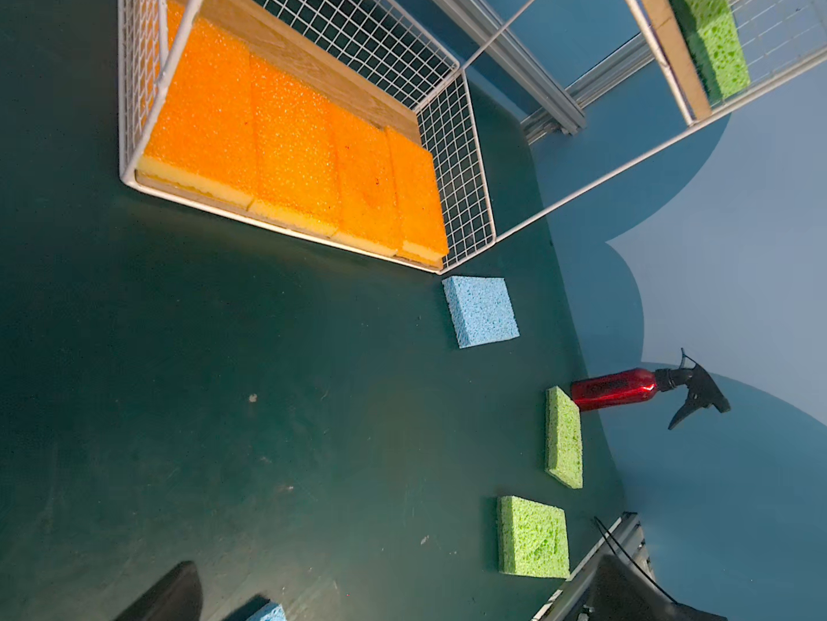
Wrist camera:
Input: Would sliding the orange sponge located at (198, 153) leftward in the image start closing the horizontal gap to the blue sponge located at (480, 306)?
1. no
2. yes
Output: 1
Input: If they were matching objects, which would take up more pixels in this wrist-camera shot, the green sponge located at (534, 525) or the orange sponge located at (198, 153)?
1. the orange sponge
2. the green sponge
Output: 1
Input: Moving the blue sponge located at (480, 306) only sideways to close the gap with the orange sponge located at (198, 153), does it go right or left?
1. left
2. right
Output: 1
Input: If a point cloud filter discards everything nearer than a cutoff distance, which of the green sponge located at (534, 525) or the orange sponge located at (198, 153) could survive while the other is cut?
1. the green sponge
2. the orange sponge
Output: 1
